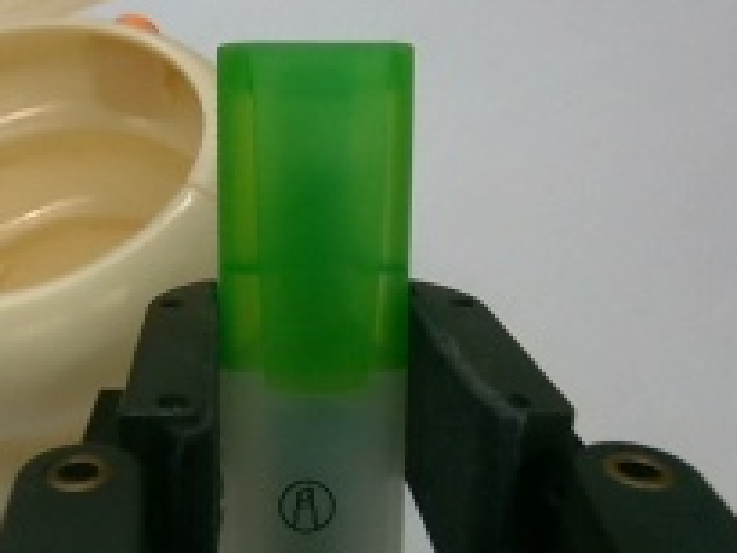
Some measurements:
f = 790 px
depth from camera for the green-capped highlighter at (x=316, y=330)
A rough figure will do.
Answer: 9 centimetres, roughly.
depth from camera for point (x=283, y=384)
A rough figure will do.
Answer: 9 centimetres, roughly.
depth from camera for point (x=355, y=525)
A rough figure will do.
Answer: 9 centimetres, roughly.
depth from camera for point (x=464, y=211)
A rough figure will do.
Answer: 28 centimetres, roughly.
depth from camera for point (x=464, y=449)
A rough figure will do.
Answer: 8 centimetres, roughly.
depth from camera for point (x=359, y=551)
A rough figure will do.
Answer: 9 centimetres, roughly.
